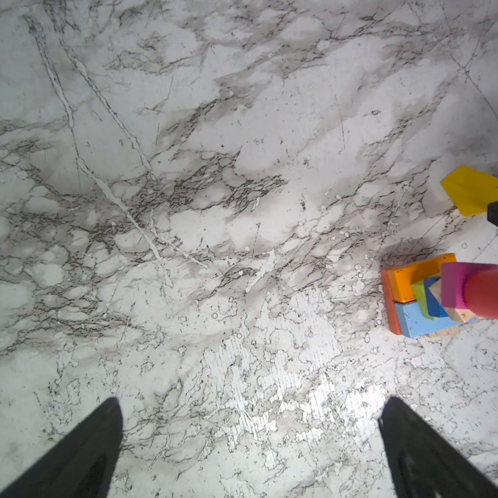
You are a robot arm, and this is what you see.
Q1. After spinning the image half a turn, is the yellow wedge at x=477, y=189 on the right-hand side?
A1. no

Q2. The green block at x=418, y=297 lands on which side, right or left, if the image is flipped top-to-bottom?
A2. right

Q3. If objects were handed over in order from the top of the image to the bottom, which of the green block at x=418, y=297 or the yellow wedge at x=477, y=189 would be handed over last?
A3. the green block

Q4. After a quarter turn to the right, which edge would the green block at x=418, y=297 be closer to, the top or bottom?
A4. bottom

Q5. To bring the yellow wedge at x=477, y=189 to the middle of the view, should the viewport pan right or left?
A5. right

